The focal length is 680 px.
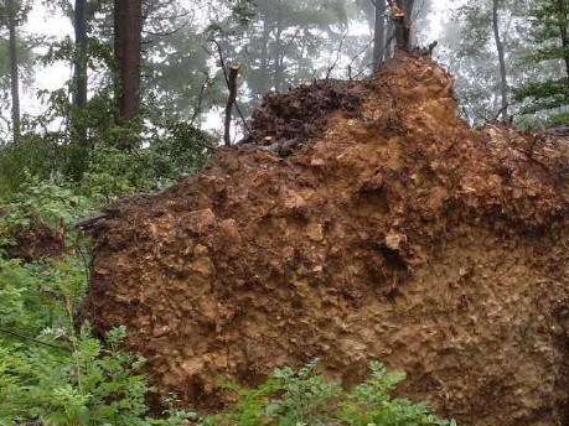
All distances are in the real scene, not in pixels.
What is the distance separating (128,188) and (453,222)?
16.6ft

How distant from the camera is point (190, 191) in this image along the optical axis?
183 inches

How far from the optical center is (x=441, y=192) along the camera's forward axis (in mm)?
4680

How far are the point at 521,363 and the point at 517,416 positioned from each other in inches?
14.0

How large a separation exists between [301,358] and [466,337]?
3.83 feet

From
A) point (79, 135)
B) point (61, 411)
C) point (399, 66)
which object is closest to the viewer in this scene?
point (61, 411)

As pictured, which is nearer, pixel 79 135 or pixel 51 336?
pixel 51 336

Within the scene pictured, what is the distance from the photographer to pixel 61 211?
21.0 ft

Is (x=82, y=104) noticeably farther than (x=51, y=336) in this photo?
Yes

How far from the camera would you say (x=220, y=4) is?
110 feet

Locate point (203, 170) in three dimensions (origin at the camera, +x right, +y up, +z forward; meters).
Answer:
(-0.56, 0.30, 4.76)

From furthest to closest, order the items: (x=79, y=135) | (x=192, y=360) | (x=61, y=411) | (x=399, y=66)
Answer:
1. (x=79, y=135)
2. (x=399, y=66)
3. (x=192, y=360)
4. (x=61, y=411)

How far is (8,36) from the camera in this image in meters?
28.8

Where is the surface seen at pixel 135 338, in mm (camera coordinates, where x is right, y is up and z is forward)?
(-885, -743, 4153)

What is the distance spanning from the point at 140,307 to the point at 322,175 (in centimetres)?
148

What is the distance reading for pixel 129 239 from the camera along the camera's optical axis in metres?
4.36

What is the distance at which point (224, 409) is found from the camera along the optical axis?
13.7 feet

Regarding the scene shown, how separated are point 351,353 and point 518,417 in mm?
1329

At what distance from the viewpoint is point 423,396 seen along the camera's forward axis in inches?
180

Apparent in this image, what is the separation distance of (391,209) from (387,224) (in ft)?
0.35

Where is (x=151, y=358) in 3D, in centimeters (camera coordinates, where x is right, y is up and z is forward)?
(-79, -86, 414)

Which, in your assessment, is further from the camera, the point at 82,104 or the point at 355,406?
the point at 82,104

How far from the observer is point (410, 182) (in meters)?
4.66
